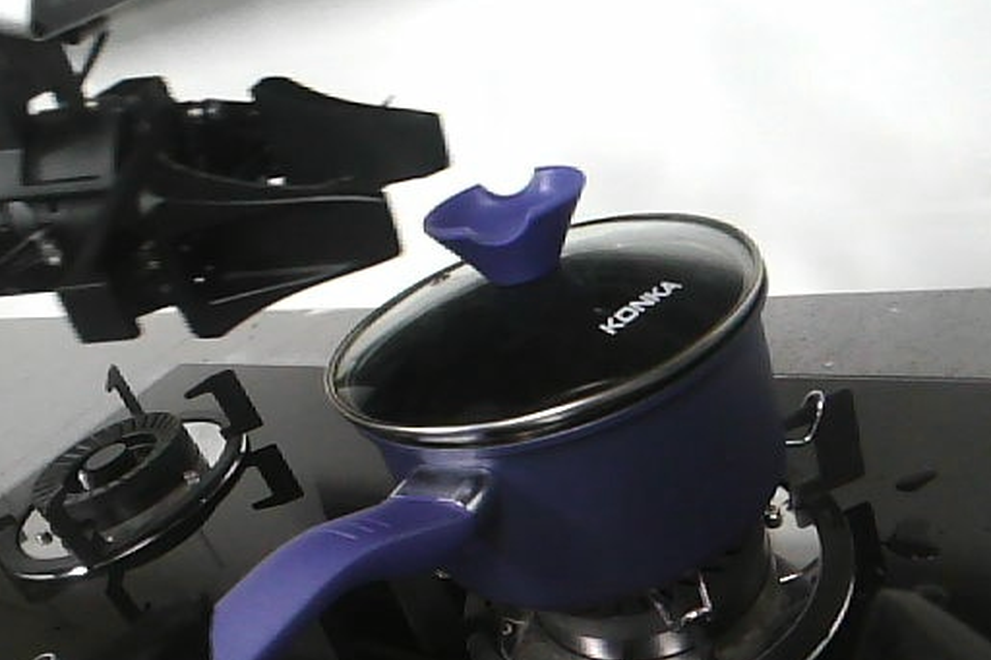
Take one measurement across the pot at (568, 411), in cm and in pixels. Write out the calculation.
Real size ≈ 14.7 cm
Edges: (426, 221), (522, 606)
Size in the image = √((522 − 426)² + (606 − 221)²) = 397 px
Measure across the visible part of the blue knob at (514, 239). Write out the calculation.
Real size ≈ 3.3 cm
Edges: (502, 197), (526, 280)
Size in the image = √((526 − 502)² + (280 − 197)²) = 86 px
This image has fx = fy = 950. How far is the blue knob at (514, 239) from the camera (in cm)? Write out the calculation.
Depth = focal length × real size / size in the image = 950 × 3.3 / 86 = 36.5 cm
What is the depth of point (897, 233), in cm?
55.9
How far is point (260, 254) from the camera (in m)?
0.325
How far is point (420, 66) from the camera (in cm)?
65.0
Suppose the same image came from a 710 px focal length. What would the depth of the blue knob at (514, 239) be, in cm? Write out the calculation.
Depth = focal length × real size / size in the image = 710 × 3.3 / 86 = 27.2 cm
